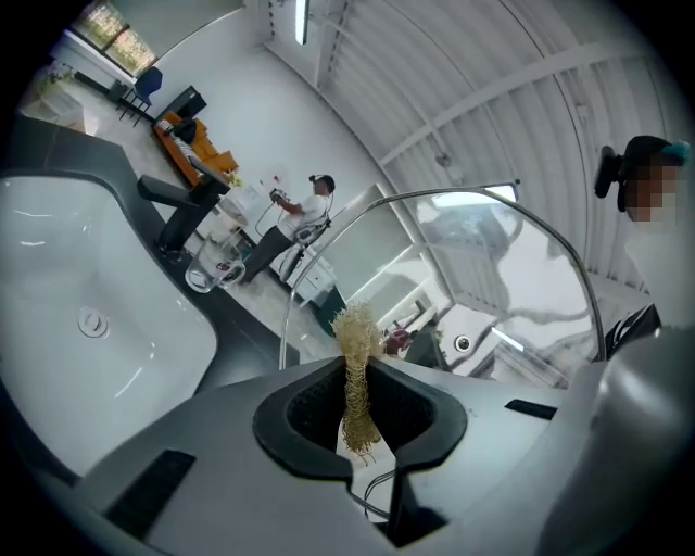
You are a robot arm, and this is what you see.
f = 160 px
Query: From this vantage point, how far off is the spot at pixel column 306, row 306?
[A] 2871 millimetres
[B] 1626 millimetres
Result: [A]
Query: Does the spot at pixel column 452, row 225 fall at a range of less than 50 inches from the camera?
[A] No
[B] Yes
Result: [A]
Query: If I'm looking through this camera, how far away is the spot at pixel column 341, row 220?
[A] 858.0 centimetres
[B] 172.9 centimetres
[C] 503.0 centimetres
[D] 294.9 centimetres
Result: [D]
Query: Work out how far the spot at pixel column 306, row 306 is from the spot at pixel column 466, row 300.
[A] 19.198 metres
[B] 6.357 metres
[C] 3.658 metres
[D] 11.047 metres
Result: [C]
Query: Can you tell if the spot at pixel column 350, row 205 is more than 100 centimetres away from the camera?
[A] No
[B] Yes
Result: [B]
